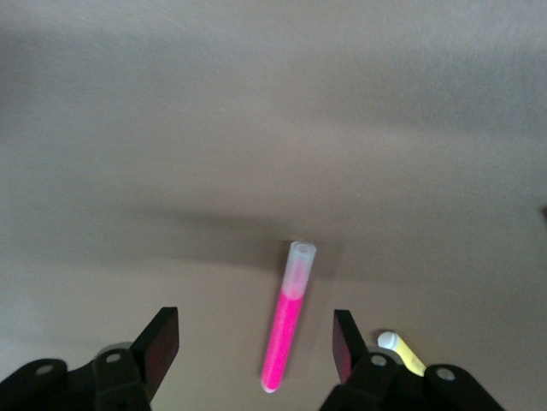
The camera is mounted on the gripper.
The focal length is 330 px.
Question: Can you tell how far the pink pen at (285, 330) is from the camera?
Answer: 22.6 cm

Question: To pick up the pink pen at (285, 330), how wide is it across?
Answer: 1.6 cm

